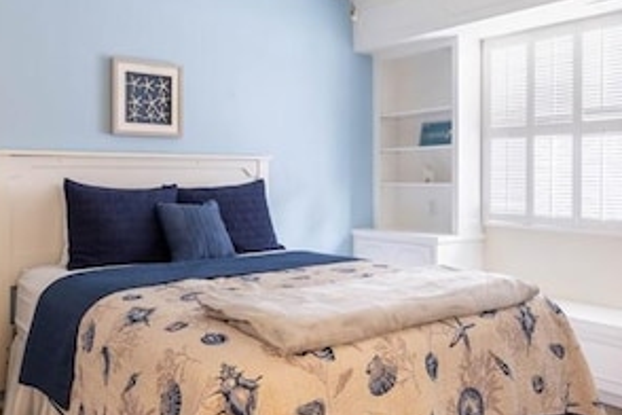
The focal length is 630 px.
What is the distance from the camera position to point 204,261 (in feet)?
9.86

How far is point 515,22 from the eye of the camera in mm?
3902

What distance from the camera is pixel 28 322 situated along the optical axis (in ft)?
9.19

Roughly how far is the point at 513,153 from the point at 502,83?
480 mm

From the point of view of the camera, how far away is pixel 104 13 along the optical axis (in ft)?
11.4

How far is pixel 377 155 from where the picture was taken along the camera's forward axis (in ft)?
16.0

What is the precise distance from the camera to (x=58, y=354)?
233 centimetres

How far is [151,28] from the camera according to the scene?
3639 millimetres

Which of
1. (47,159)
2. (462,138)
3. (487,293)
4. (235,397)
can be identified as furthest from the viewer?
(462,138)

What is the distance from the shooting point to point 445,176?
15.3 ft

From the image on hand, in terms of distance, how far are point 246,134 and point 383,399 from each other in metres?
2.57

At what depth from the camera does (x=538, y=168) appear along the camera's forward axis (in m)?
4.15

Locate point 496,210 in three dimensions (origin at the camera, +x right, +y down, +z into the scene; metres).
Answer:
(1.26, 0.02, 4.39)

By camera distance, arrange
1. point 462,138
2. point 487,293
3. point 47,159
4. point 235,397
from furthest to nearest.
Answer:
point 462,138 → point 47,159 → point 487,293 → point 235,397

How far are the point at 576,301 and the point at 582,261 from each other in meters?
0.25

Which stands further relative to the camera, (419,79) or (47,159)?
(419,79)

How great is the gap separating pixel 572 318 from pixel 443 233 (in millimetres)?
1183

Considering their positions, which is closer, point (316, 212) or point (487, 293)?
point (487, 293)

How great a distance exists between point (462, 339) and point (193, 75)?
2466 mm

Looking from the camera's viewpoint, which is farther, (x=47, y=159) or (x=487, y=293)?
(x=47, y=159)

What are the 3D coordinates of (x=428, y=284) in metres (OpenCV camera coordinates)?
(0.43, 0.28, 2.36)

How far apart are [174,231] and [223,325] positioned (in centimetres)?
126

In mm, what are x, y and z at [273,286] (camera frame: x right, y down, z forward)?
(-146, 304, 2462)
